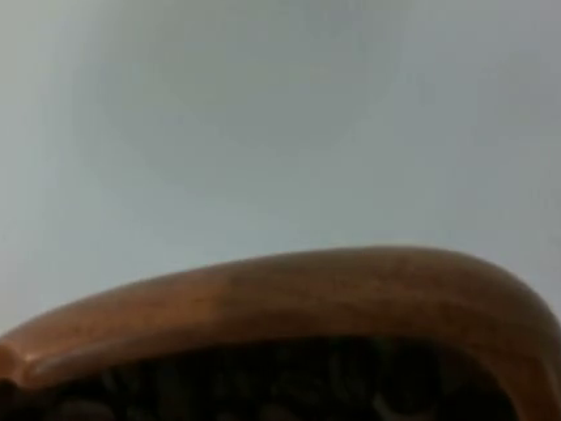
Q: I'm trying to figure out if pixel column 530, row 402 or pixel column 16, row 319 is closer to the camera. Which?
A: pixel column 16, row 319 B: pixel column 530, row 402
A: B
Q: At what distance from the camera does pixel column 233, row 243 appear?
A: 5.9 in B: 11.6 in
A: B
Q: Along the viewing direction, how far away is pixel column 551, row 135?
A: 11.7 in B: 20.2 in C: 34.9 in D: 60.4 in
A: A
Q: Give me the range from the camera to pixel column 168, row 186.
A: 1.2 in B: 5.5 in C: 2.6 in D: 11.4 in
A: D
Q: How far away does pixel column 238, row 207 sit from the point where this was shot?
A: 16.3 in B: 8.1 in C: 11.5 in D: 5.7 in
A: C
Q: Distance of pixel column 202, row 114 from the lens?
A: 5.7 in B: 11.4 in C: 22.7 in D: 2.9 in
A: B
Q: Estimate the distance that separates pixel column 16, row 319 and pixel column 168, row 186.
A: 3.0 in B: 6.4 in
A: A
